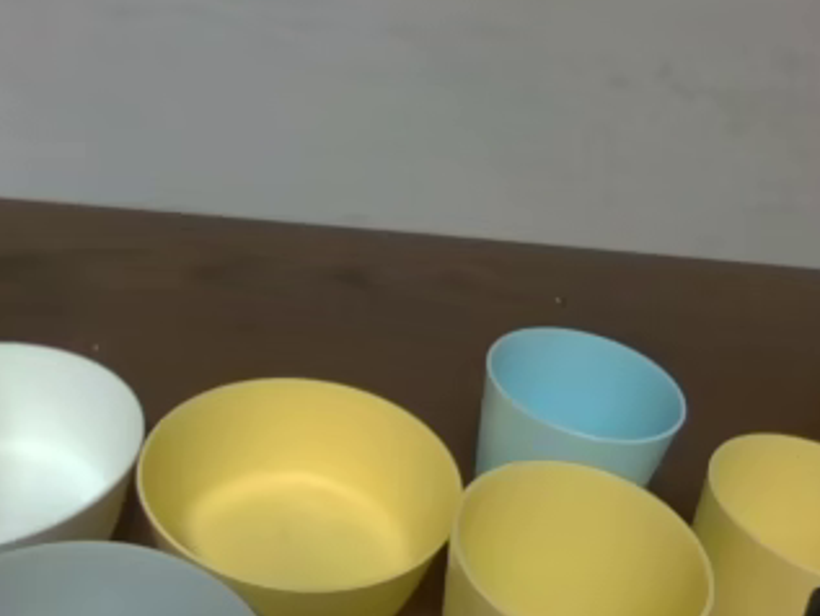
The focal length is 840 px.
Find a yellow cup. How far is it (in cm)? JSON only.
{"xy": [580, 583], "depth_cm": 28.2}
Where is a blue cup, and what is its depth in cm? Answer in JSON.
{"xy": [585, 402], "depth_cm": 35.4}
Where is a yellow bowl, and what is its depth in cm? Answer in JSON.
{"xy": [298, 480], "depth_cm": 36.7}
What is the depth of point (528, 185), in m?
0.61
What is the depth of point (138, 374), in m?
0.42
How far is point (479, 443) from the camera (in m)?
0.34
